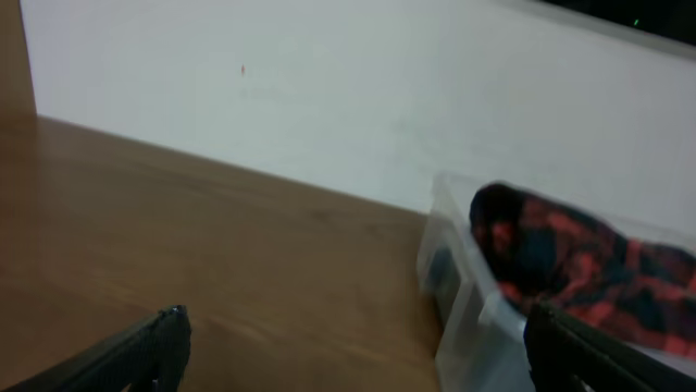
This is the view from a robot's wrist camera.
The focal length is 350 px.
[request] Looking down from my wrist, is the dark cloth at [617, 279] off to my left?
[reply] no
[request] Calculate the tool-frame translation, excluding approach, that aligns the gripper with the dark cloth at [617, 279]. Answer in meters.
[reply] 0.197 to the right; 0.096 down
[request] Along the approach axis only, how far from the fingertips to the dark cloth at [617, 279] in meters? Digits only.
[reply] 0.135
